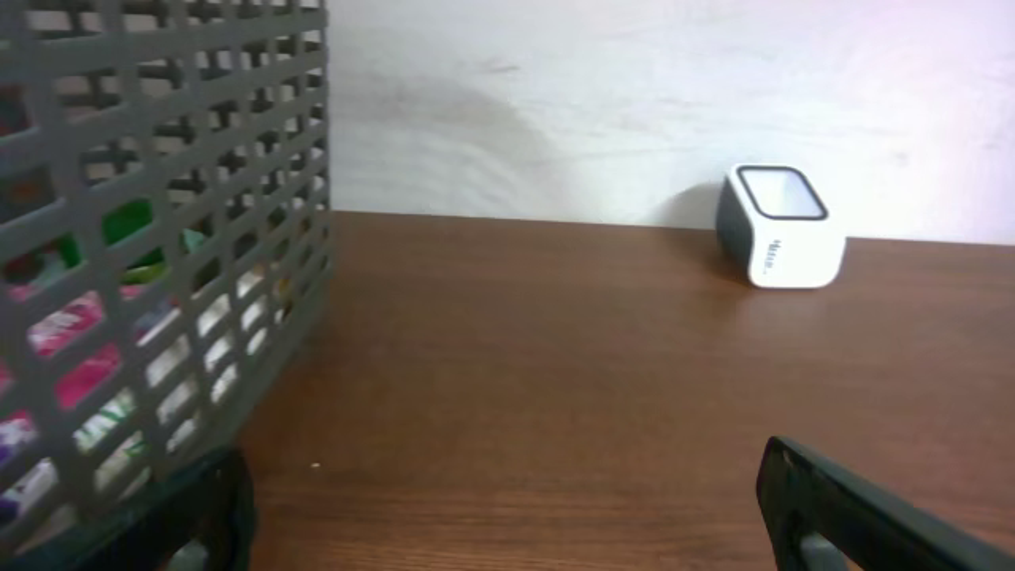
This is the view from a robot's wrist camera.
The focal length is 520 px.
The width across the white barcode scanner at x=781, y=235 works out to 11.9 centimeters.
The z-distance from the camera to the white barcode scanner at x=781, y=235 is 47.6 centimeters.
